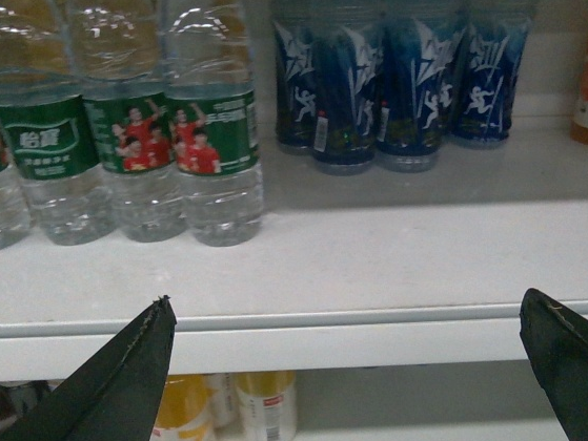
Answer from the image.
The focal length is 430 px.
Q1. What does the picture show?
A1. A gripper faces a white shelf holding clear green-labelled bottles and blue bottles, with more containers on a level below.

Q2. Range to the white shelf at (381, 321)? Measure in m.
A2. 0.273 m

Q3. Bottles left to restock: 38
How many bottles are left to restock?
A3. There are 38 bottles left to restock.

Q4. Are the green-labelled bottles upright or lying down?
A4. Standing upright

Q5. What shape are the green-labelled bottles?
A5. They are roughly cylindrical.

